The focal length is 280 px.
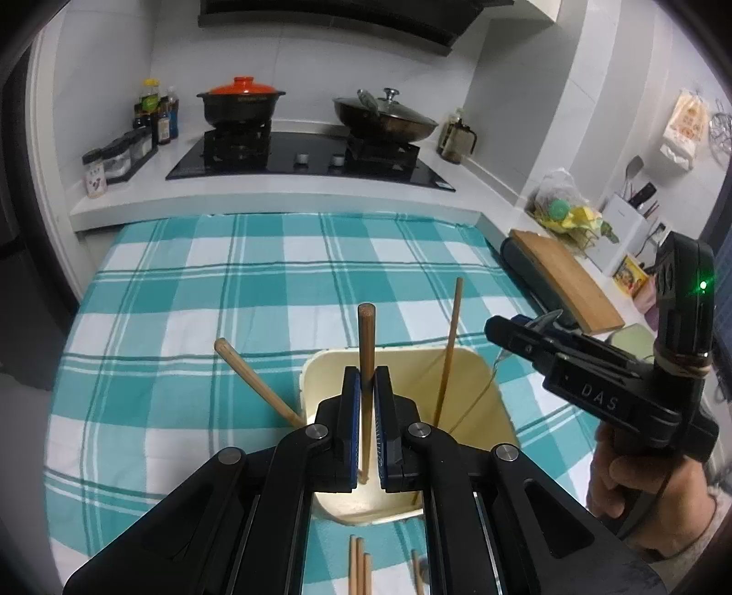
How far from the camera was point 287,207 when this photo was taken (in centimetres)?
53.9

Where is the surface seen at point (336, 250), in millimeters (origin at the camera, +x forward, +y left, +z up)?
(503, 50, 96)

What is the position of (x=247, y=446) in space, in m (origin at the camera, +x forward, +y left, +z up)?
(0.247, 0.120, -0.148)

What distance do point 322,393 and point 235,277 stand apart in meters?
0.285

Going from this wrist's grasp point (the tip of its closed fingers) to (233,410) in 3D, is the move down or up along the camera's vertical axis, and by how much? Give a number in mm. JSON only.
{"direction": "down", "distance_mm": 83}

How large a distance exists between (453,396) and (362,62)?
108.8 cm

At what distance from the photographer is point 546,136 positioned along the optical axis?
61.6 cm

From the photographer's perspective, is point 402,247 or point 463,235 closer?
point 402,247

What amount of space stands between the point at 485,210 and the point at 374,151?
355 mm

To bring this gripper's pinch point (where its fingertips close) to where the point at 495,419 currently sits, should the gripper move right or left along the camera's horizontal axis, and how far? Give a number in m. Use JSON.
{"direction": "right", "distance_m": 0.112}

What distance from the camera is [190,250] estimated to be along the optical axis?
42.2 centimetres

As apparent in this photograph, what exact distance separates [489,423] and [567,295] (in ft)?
1.276

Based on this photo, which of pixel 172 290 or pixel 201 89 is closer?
pixel 172 290

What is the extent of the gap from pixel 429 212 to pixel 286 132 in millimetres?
619

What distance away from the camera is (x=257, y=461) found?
74mm

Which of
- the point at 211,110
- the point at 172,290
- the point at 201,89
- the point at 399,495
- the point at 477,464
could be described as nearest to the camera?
the point at 477,464

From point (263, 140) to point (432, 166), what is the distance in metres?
0.558

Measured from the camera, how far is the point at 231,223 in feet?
1.617

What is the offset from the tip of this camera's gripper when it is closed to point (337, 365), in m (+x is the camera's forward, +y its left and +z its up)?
(0.080, 0.020, -0.012)

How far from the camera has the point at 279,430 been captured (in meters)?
0.269

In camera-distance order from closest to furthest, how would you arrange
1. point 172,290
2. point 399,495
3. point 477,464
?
1. point 477,464
2. point 399,495
3. point 172,290

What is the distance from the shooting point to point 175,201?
1.458 ft

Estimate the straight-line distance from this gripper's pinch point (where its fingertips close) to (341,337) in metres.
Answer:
0.246

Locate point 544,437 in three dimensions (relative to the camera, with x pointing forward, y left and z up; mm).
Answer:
(315, -264, -195)

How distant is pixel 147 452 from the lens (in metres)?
0.202

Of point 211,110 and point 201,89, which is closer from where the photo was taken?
point 211,110

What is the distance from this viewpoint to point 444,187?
2.341 ft
